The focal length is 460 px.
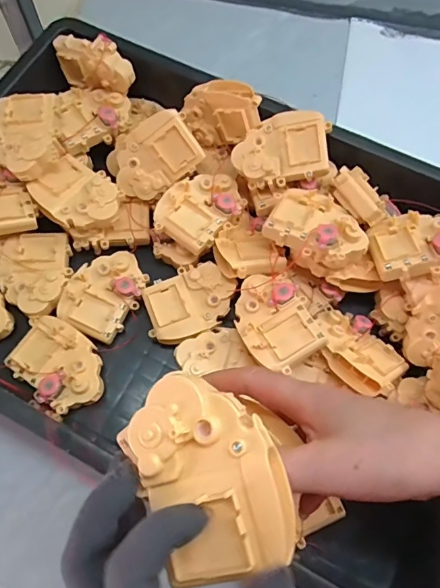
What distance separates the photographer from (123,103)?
0.54 metres

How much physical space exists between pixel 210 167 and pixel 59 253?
19.8 cm

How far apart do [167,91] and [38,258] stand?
0.888 feet

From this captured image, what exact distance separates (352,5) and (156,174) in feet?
1.57

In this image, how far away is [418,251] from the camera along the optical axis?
1.421 feet

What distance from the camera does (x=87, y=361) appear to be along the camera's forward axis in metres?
0.45

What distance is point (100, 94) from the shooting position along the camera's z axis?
0.54m

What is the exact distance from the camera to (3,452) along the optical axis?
0.45 metres

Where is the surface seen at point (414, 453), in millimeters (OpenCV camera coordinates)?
(95, 78, 224)

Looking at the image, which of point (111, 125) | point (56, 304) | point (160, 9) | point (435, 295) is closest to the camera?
point (435, 295)

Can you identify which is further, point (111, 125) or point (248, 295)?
point (111, 125)

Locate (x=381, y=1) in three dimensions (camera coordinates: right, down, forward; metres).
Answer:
(0.259, -0.468, 0.731)

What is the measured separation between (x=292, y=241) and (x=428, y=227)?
5.47 inches

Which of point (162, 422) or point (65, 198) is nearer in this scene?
point (162, 422)

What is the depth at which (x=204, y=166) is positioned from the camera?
53.3 cm

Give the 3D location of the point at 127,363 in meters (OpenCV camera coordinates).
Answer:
(-0.099, 0.075, 0.489)

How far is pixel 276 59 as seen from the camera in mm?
661

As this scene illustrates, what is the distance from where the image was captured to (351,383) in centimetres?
43.7

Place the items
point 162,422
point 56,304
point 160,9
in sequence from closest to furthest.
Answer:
point 162,422, point 56,304, point 160,9

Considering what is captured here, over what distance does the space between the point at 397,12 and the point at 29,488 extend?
827 mm

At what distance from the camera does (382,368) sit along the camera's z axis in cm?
42.7

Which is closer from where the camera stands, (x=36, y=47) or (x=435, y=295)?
(x=435, y=295)

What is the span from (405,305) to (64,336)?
1.150ft
